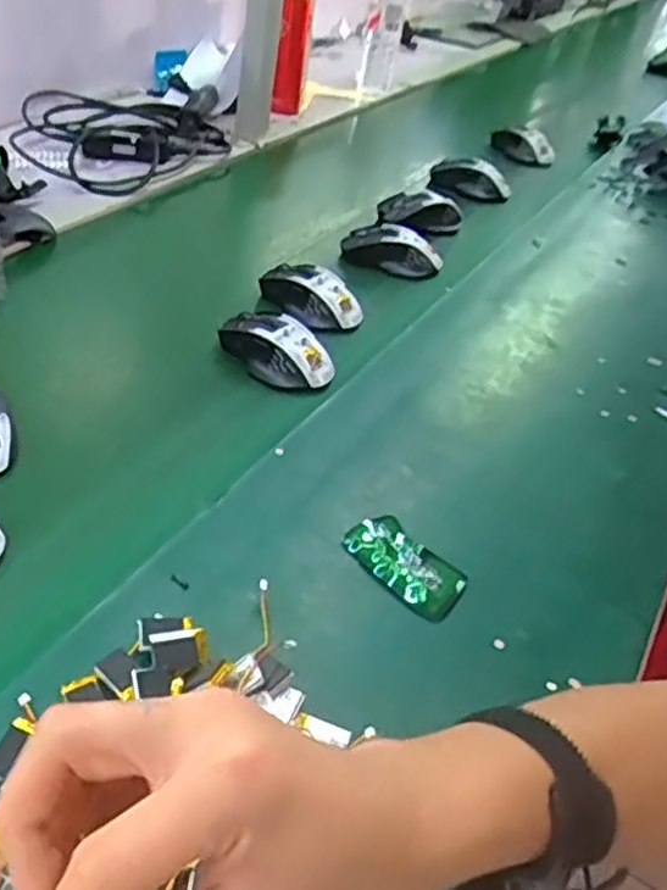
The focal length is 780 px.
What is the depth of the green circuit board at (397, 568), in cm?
53.4
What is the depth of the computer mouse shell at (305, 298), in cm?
81.4
